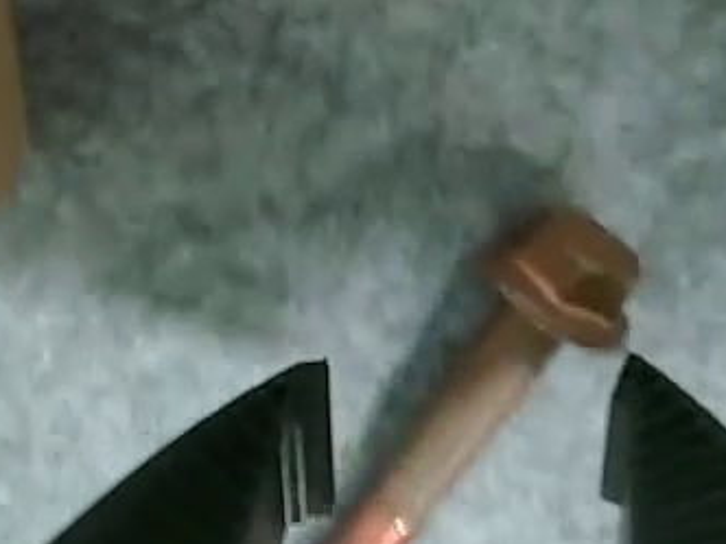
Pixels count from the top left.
**Question:** The surface at <469, 175> is how far from the camera, in centimeters? Return JSON.
**Answer:** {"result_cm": 12.5}

**Question:** How far into the scene is the surface at <543, 274>, counting from the camera, in centimeters? Return JSON.
**Answer:** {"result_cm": 11.9}

**Question:** Where along the depth axis is the surface at <499, 92>, counting from the camera, in centimeters? Return JSON.
**Answer:** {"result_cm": 12.0}

**Question:** how far away is the surface at <427, 501> from the camera in this shot
Use centimeters. Return JSON.
**Answer:** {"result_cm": 13.8}

